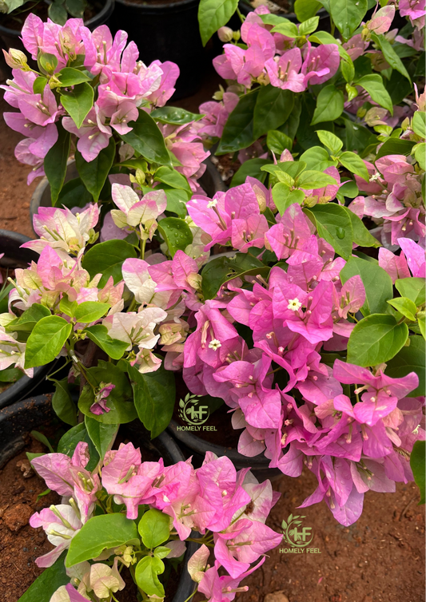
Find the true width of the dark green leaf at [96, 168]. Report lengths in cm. Roughly 3.4cm
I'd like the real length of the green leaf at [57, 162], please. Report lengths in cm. Roughly 7.8cm
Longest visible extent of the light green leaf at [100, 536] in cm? Roughly 5.6cm
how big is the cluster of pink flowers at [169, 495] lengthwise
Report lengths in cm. Roughly 19.6cm
